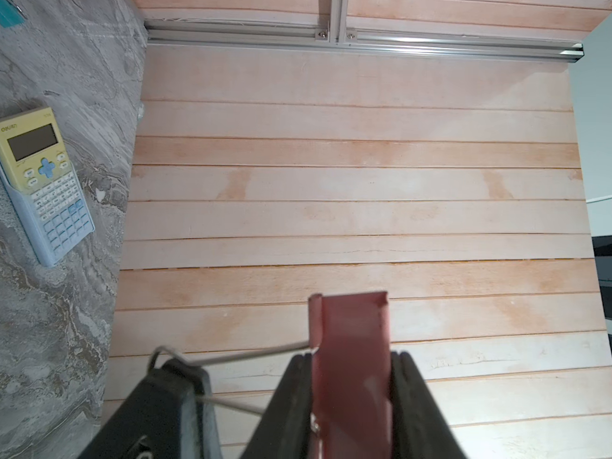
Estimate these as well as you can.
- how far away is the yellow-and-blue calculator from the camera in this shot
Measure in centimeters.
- 32.9 cm
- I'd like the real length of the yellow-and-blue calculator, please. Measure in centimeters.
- 15.6 cm
